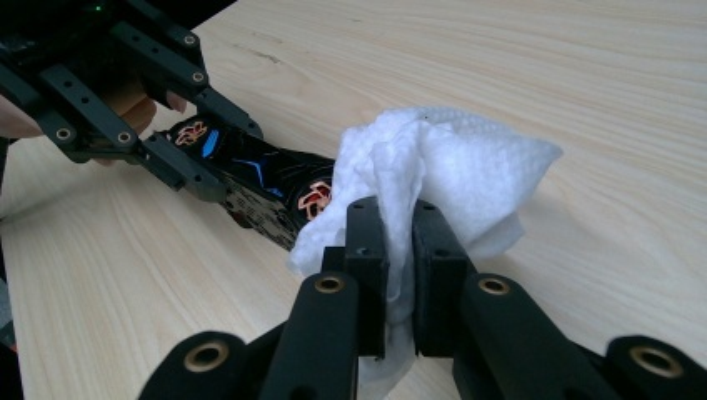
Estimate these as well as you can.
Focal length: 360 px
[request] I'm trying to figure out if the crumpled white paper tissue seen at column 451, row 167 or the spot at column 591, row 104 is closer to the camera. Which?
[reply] the crumpled white paper tissue seen at column 451, row 167
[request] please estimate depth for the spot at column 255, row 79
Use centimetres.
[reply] about 32.9 centimetres
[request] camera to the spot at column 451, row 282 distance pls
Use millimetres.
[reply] about 72 millimetres
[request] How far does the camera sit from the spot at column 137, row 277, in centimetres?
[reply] about 21.4 centimetres
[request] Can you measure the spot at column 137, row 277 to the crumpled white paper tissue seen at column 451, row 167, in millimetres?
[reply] about 199 millimetres
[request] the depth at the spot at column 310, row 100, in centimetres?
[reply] about 28.2 centimetres
